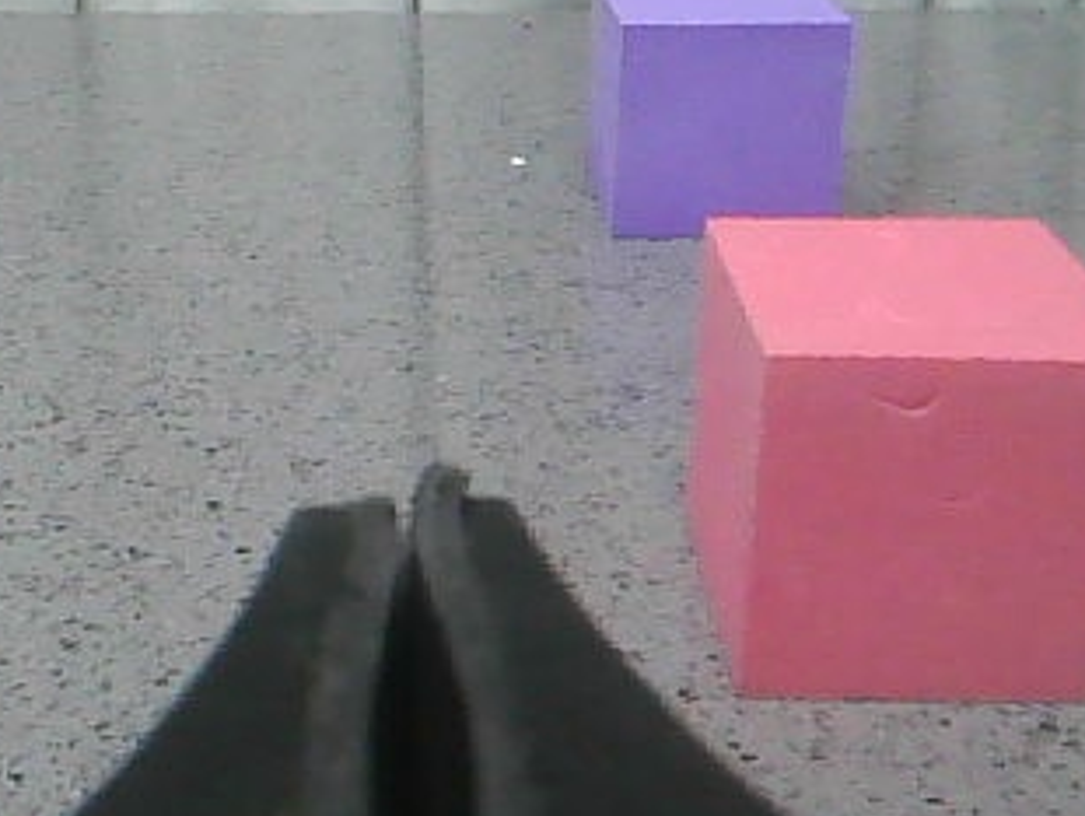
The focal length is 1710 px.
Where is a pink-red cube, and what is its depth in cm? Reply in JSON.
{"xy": [929, 390], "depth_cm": 25.0}
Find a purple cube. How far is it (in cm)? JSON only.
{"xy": [719, 82], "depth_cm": 44.9}
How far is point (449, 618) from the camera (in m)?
0.101
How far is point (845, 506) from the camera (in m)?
0.258
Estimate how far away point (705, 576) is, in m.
0.299
